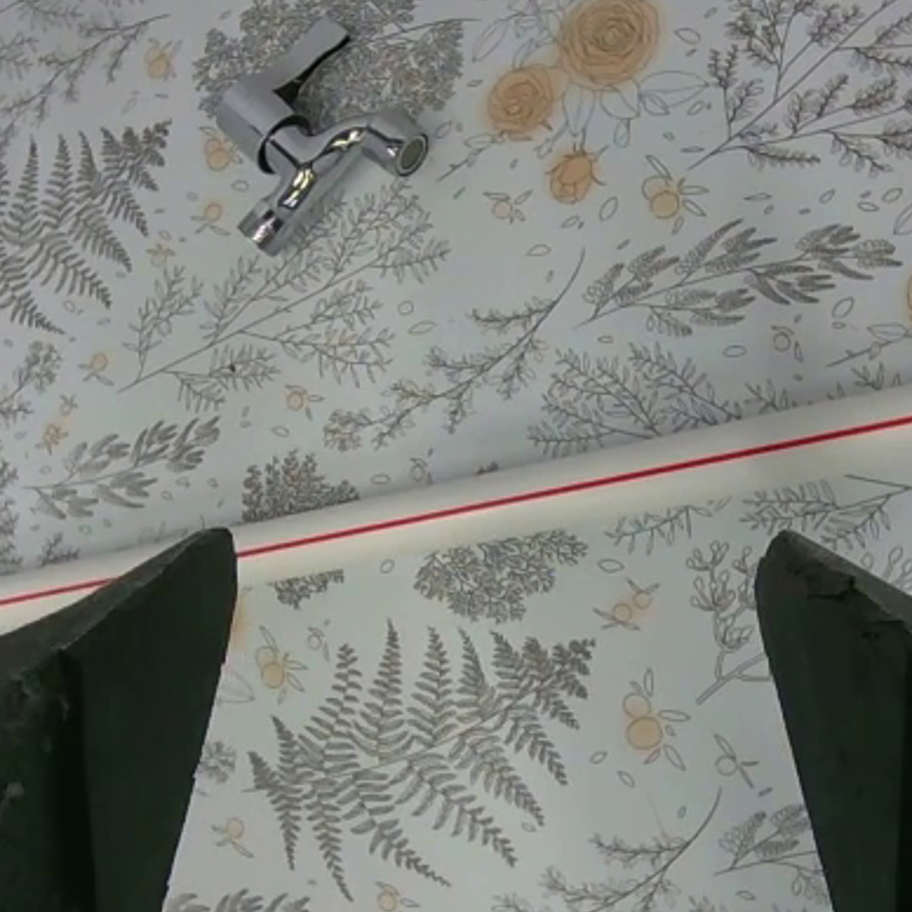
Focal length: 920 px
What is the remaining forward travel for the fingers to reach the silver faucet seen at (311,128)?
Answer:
Around 27 centimeters forward.
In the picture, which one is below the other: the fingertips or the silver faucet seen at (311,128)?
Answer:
In the picture, the fingertips are below the silver faucet seen at (311,128).
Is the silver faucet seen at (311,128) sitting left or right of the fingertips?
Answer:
Left, no doubt.
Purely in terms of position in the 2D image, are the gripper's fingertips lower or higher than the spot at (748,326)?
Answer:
The gripper's fingertips are lower in the 2D image.
